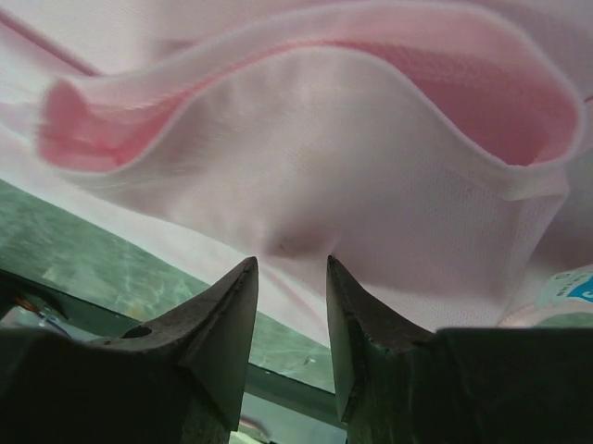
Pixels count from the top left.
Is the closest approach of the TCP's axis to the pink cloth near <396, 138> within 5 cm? no
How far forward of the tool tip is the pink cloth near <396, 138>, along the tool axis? around 8 mm
